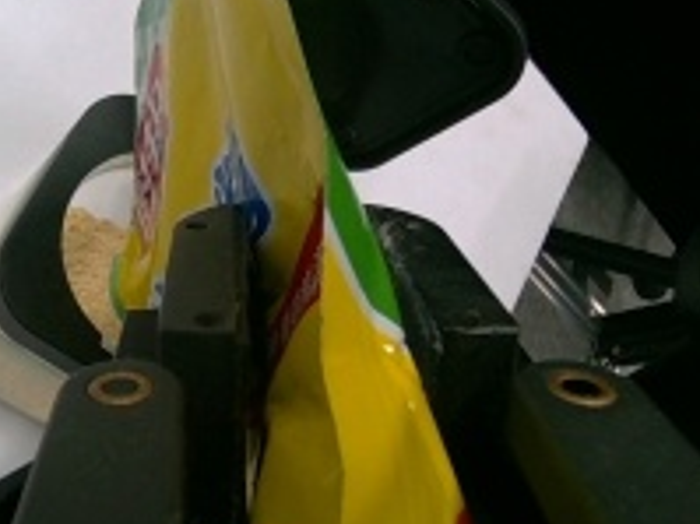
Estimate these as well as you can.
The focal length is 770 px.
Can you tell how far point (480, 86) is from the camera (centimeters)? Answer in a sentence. From the viewpoint of this photo, point (480, 86) is 18.3 centimeters away.
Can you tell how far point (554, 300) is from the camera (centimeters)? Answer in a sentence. From the viewpoint of this photo, point (554, 300) is 141.6 centimeters away.
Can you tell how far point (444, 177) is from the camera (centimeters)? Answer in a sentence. From the viewpoint of this photo, point (444, 177) is 39.1 centimeters away.
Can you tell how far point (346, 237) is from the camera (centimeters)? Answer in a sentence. From the viewpoint of this photo, point (346, 237) is 7.9 centimeters away.
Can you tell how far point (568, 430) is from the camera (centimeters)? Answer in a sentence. From the viewpoint of this photo, point (568, 430) is 7.1 centimeters away.
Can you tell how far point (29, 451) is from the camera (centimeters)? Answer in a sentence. From the viewpoint of this photo, point (29, 451) is 23.4 centimeters away.
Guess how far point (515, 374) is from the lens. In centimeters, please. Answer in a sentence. Point (515, 374) has a depth from the camera of 8.0 centimeters.
